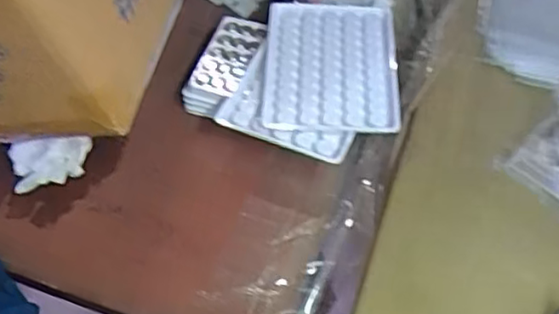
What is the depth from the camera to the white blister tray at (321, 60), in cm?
49.1
